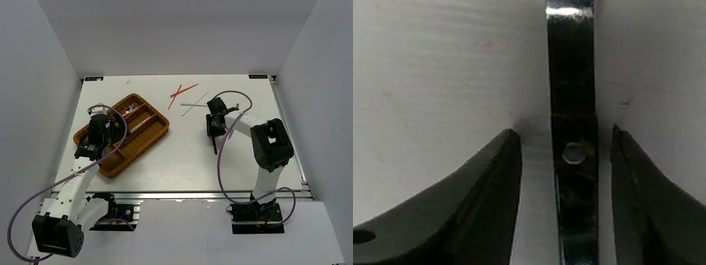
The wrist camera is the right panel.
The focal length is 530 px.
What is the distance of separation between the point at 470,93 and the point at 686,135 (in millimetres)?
61

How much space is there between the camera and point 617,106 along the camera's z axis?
0.142m

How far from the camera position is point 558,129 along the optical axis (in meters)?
0.143

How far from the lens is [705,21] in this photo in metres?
0.125

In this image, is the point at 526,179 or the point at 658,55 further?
the point at 526,179

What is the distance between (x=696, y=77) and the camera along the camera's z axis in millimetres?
134

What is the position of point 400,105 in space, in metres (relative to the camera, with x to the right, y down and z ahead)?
(-0.036, -0.008, 0.152)

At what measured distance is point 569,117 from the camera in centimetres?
14.1

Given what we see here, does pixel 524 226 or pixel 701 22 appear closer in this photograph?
pixel 701 22

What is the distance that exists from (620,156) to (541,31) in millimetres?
38

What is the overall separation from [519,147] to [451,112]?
0.023 m

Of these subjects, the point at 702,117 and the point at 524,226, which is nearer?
the point at 702,117

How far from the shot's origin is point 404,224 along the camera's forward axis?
0.282 feet

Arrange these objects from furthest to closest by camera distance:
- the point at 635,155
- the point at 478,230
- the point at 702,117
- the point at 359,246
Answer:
the point at 702,117 → the point at 635,155 → the point at 478,230 → the point at 359,246

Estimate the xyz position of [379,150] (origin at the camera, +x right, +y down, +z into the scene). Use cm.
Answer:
(-4.4, 0.5, 16.2)

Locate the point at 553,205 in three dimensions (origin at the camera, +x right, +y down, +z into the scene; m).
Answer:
(0.008, 0.022, 0.164)

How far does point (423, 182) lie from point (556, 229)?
0.043m

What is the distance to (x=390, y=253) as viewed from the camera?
0.218ft

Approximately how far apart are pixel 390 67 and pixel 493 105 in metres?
0.030

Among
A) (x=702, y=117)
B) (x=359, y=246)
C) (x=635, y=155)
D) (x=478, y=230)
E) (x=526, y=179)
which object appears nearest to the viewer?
(x=359, y=246)

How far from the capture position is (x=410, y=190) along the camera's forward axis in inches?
6.64

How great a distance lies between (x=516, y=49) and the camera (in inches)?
5.41

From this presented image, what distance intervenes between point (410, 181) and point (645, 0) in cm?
9.0
